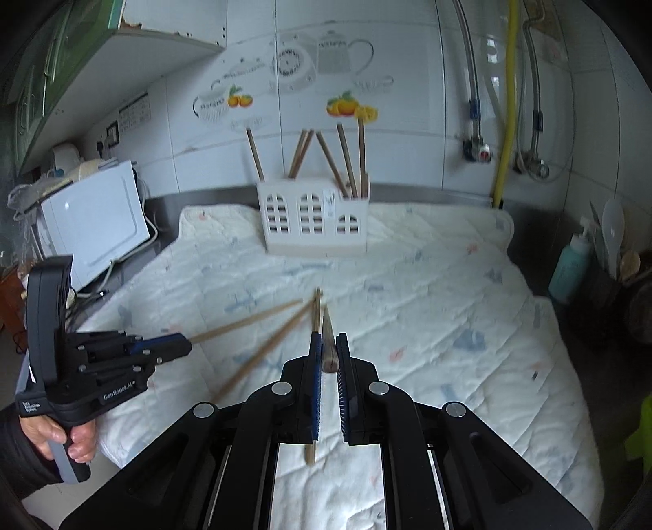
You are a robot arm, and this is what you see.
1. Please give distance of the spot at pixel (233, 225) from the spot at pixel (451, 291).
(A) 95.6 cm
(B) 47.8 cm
B
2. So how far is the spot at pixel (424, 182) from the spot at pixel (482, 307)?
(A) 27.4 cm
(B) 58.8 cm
A
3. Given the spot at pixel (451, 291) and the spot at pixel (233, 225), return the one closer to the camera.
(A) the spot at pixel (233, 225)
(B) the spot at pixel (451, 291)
B
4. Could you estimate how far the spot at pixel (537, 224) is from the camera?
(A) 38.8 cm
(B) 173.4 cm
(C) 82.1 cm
A
